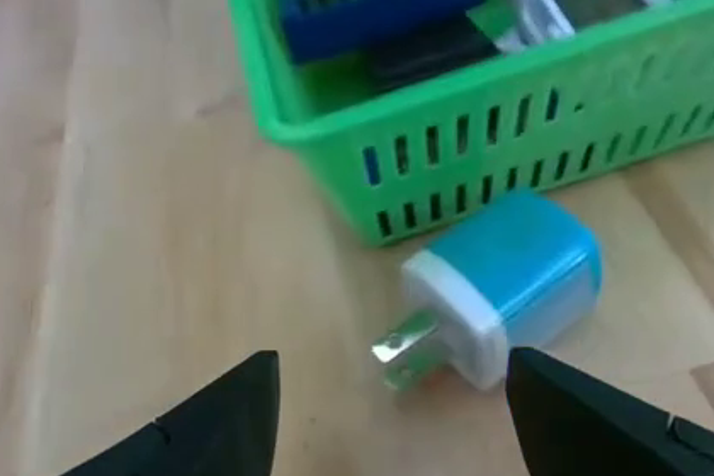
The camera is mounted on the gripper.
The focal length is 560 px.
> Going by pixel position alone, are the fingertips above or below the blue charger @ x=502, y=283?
Below.
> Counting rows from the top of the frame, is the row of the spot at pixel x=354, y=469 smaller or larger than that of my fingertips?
Larger.
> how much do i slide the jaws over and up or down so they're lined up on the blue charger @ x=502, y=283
Right 2 cm, then up 2 cm.
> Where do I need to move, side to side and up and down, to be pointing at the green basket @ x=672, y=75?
Right 6 cm, then up 6 cm.
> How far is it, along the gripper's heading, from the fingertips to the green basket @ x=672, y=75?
Around 4 cm.
